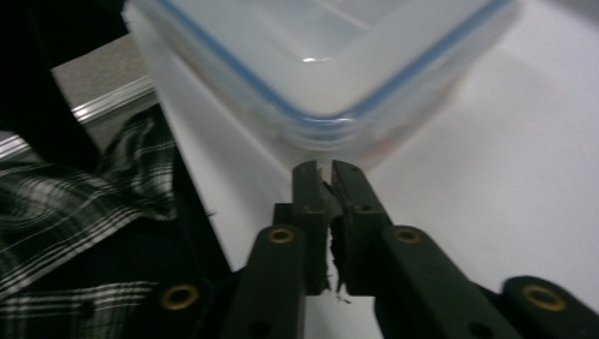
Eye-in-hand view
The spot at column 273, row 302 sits 52 mm from the camera.
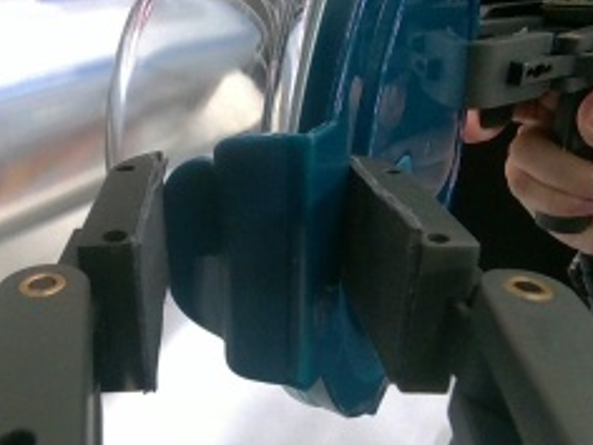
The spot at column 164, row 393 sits 410 mm from the camera.
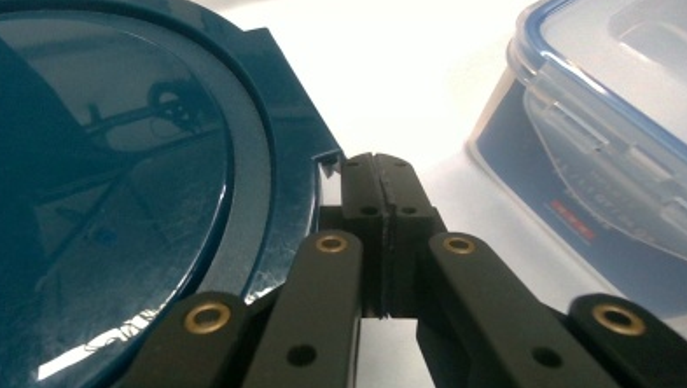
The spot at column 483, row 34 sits 223 mm from the camera.
